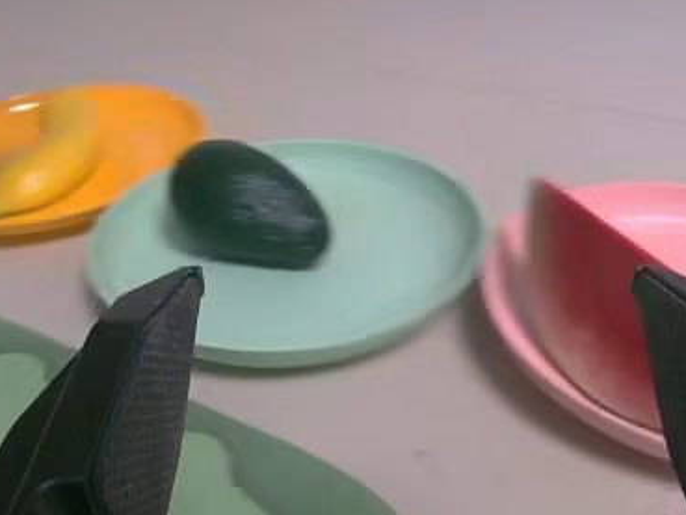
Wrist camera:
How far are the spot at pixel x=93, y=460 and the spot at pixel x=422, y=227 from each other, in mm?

306 mm.

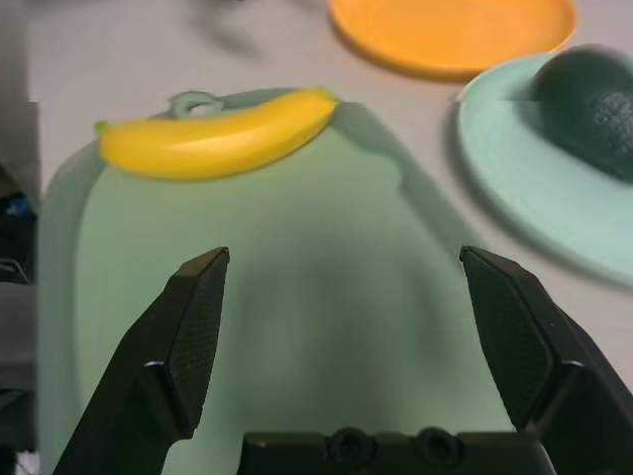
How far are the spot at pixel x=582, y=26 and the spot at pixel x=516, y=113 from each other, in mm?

143 mm.

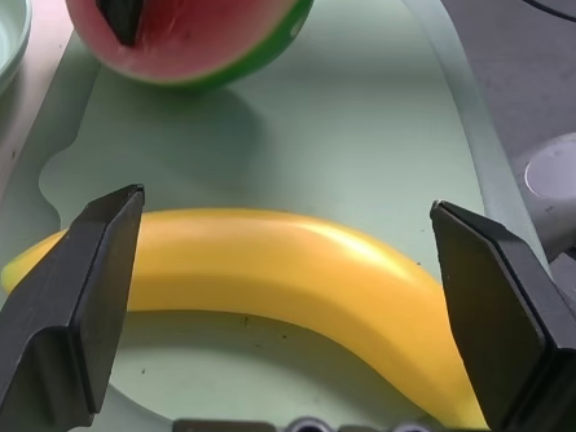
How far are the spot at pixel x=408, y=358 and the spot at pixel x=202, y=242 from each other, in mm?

67 mm.

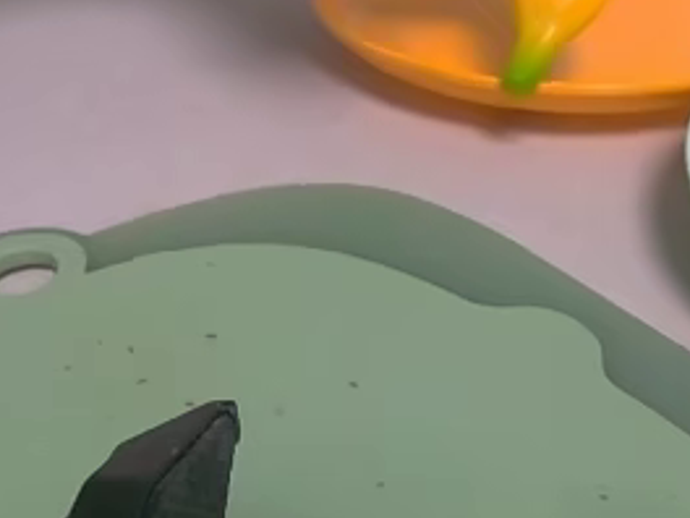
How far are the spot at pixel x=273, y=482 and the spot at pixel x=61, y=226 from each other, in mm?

121 mm.

